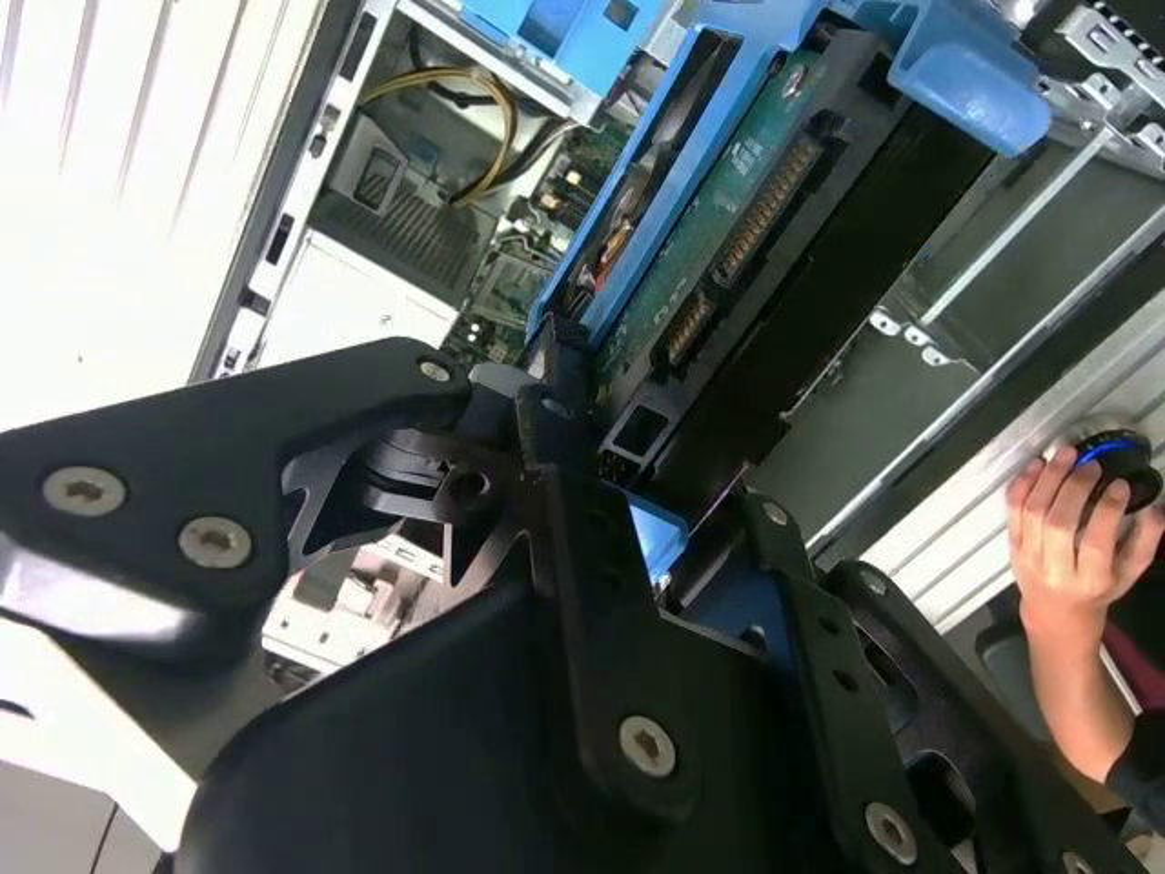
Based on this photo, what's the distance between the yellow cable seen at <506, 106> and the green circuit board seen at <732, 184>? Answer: about 0.324 m
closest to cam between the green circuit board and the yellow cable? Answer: the green circuit board
